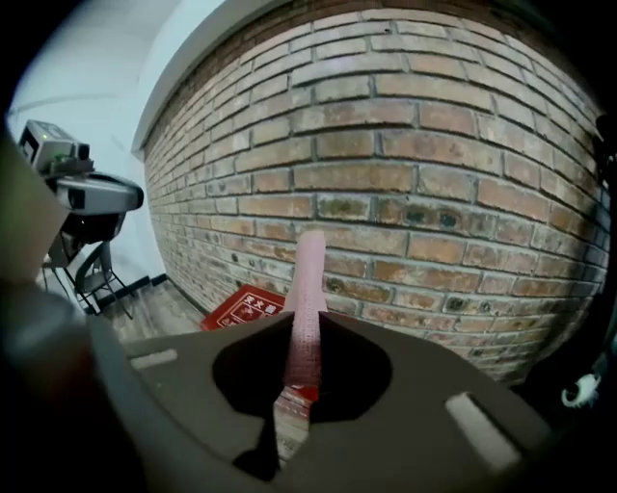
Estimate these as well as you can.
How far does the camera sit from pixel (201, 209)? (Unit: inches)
The camera is 19.3 in from pixel (201, 209).
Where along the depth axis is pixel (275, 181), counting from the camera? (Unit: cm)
I'd estimate 32.0 cm.
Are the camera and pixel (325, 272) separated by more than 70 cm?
Nope
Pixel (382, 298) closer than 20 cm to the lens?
Nope
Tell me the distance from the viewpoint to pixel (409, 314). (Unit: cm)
About 27.7 cm from the camera.
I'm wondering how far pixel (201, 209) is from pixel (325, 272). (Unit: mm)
Around 525 mm.
